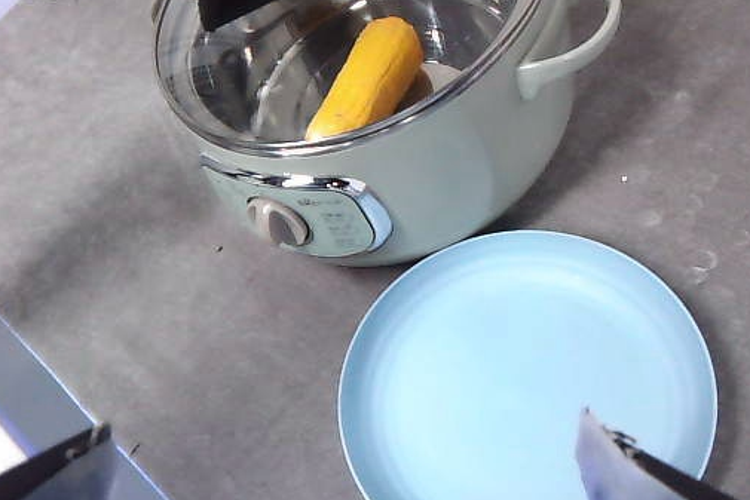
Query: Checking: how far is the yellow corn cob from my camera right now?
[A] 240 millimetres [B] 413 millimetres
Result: [B]
